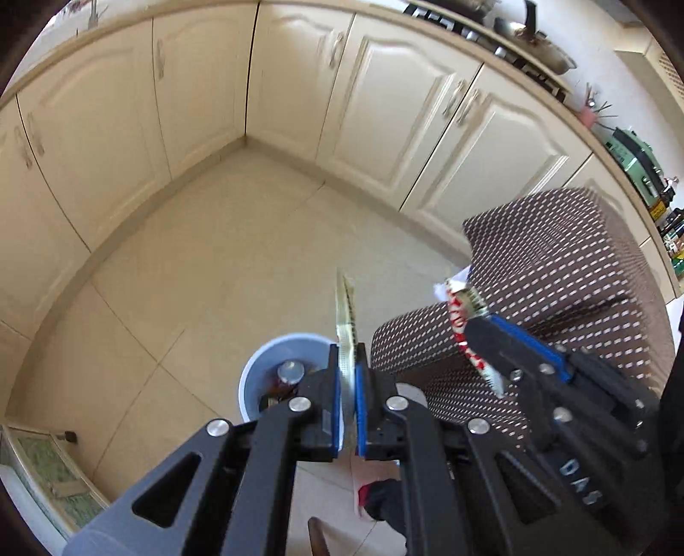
[INFO] the tiled floor at pixel column 222, row 264 camera depth: 812 mm
[INFO] deeper of the point at column 305, row 62 and the pale blue trash bin at pixel column 252, row 380: The point at column 305, row 62
[INFO] less depth (the point at column 179, row 280 vs the point at column 431, row 101): The point at column 431, row 101
[INFO] the point at column 461, row 248 range from camera: 986 mm
